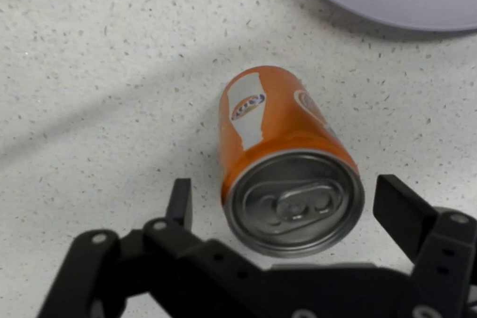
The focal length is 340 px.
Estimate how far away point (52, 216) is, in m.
0.268
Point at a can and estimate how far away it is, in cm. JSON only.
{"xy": [292, 197], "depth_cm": 13.7}
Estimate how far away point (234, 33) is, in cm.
20.1
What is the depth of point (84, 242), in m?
0.104
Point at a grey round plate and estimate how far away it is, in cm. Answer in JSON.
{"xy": [417, 8], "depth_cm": 18.3}
